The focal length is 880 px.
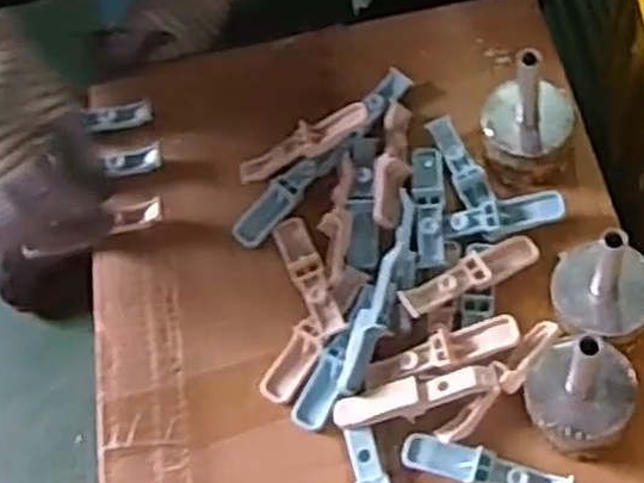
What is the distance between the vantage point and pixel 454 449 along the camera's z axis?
508 millimetres

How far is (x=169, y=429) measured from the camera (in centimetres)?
53.9

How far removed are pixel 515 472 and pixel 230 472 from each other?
0.546 ft

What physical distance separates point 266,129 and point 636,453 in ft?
1.065

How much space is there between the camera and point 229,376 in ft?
1.805

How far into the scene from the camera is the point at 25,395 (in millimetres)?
892

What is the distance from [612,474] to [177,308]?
28.6 cm

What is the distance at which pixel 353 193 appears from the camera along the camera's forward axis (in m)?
0.588

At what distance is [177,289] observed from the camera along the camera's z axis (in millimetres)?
581

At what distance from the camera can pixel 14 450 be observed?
2.864 feet

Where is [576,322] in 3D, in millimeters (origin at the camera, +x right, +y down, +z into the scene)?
(149, 47, 502)

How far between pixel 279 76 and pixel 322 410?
9.98 inches

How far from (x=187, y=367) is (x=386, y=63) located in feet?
0.856

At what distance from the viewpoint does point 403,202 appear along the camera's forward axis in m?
0.577

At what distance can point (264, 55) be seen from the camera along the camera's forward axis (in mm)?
661

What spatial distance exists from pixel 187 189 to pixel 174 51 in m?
0.124

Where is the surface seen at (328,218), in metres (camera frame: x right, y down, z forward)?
(0.006, -0.015, 0.575)

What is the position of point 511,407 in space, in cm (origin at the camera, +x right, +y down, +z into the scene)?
(11.3, 9.8, 51.5)
